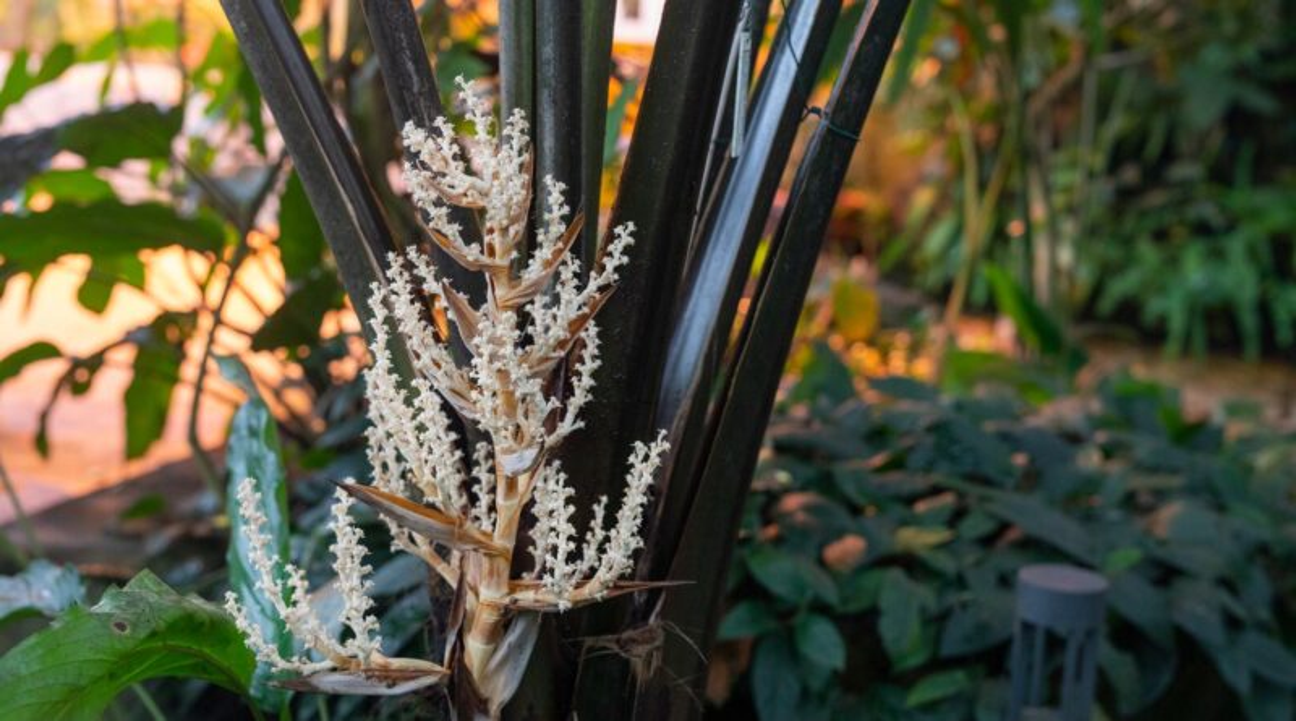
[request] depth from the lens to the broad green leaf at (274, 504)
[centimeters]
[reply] 142.5 centimeters
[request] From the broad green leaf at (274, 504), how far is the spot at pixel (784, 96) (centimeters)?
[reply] 51.0 centimeters
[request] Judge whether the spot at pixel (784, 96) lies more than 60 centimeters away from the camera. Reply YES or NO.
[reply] YES
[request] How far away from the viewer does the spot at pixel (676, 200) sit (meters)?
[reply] 1.153 meters
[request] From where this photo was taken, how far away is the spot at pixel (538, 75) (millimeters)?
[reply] 1130 millimeters
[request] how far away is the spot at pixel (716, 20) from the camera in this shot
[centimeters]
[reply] 112.7 centimeters
